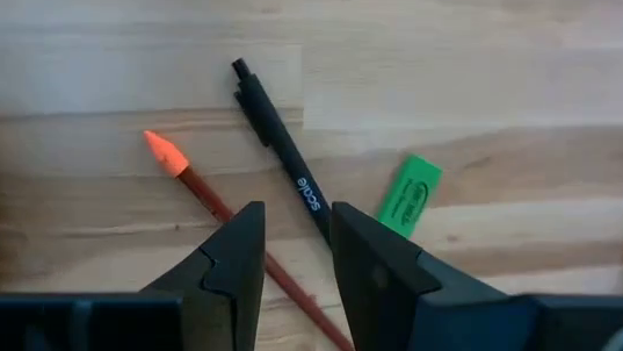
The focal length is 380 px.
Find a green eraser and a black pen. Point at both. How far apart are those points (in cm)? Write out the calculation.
Green eraser: pixel (410, 193), depth: about 19.8 cm
Black pen: pixel (258, 107), depth: about 18.0 cm
Difference in the image plane: about 9.0 cm
Depth difference = 19.8 - 18.0 = 1.8 cm
Distance = sqrt(difference in the image plane^2 + depth difference^2) = sqrt(9.0^2 + 1.8^2) = 9.2 cm
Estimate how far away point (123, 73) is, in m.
0.170
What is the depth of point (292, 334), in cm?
20.1
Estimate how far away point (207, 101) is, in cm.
17.8
